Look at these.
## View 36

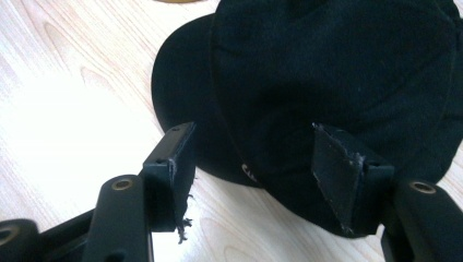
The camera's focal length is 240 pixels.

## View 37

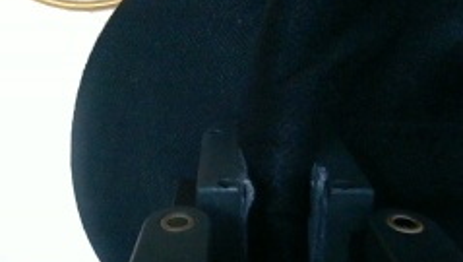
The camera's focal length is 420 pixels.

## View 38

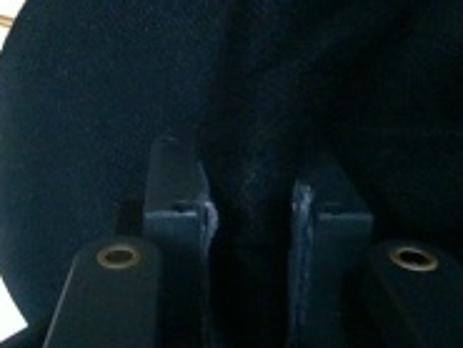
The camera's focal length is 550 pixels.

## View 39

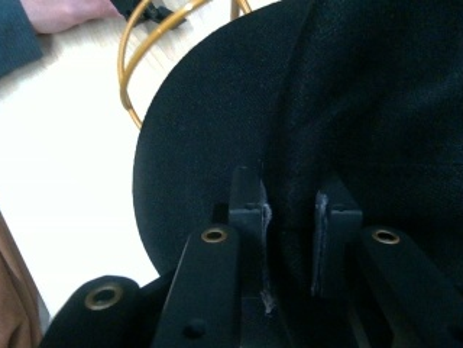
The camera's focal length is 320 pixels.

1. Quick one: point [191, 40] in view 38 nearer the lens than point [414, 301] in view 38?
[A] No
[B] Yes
A
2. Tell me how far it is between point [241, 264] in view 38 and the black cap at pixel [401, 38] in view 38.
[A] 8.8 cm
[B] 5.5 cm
B
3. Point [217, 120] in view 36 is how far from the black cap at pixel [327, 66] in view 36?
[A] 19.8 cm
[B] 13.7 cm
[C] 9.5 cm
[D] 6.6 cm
C
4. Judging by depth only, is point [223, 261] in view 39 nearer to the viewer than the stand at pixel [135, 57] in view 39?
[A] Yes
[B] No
A
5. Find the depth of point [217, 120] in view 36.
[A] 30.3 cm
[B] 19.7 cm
B
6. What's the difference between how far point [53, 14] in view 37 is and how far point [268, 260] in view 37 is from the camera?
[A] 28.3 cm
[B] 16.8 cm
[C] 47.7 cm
B
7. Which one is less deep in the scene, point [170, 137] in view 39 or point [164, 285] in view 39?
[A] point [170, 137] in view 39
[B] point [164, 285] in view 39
B
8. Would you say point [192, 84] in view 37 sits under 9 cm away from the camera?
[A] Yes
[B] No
B
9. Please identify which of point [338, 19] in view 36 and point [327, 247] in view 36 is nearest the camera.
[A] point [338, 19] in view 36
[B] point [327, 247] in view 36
A
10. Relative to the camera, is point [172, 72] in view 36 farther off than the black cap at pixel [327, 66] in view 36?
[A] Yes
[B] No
A
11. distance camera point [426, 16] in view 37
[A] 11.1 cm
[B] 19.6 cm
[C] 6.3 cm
A
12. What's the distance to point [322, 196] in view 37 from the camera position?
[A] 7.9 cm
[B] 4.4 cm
A
